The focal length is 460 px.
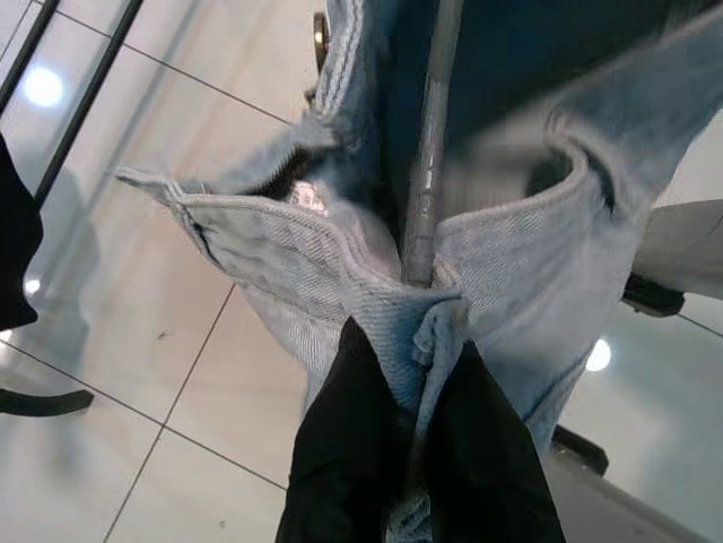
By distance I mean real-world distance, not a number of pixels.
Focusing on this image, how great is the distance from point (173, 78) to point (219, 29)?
0.370 feet

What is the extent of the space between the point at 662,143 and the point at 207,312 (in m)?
0.695

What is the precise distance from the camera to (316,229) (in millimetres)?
93

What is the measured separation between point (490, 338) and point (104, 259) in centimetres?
78.3

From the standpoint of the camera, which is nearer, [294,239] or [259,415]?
[294,239]

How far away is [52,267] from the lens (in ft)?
2.480

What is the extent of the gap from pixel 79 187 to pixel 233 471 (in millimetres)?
535

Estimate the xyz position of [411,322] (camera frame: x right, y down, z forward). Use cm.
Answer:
(0.7, 0.8, 6.6)

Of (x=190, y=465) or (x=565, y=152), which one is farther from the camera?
(x=190, y=465)

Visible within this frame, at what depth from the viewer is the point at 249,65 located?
75.9 cm

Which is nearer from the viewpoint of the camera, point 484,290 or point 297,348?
point 484,290

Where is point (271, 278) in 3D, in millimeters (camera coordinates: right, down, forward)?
(-26, 3, 126)

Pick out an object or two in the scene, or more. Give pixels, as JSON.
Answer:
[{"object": "grey hanger rod", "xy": [427, 171]}]

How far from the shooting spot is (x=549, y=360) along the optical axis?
0.127m

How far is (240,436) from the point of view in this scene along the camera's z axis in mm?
731

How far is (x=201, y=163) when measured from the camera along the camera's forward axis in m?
0.751

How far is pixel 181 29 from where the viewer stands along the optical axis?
2.521 ft

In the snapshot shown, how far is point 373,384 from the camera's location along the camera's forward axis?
6.8 cm
